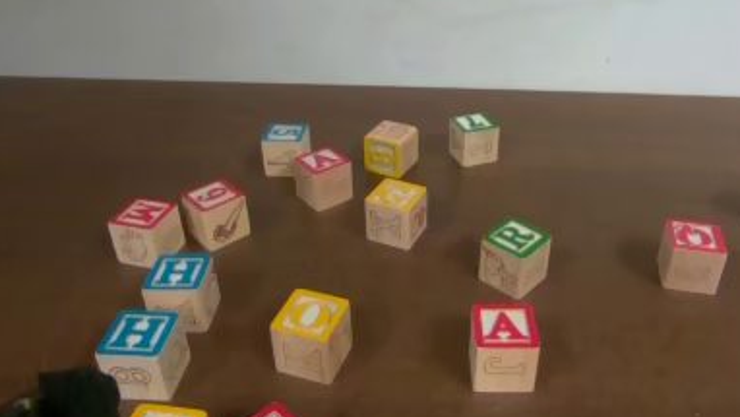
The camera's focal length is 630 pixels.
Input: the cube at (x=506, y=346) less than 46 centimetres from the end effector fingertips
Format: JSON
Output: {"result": true}
